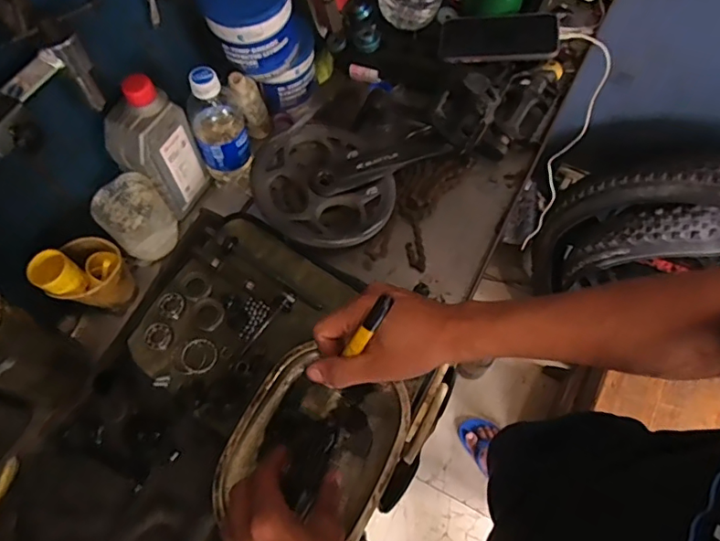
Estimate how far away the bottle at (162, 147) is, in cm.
60.3
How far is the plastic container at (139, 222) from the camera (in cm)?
61.2
